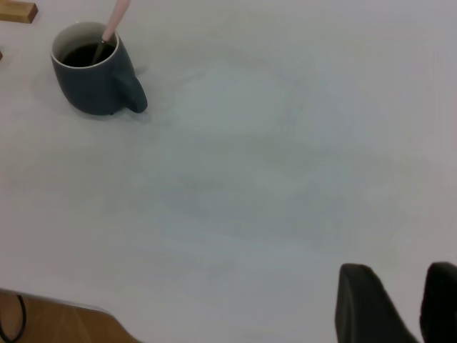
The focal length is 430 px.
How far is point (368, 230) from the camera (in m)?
0.51
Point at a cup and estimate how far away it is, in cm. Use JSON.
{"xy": [93, 86], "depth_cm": 52.1}
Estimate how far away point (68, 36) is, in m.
0.55
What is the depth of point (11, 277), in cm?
47.2
